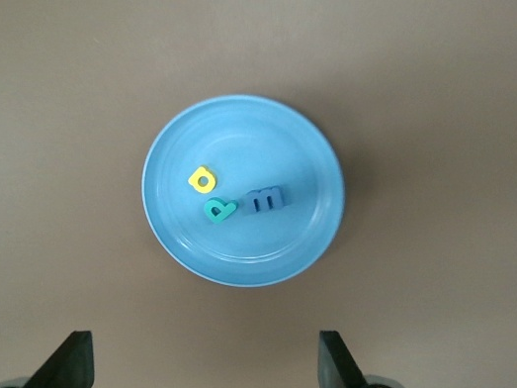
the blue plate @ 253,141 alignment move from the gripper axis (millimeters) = right 32; up 96
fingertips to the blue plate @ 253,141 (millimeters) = 244
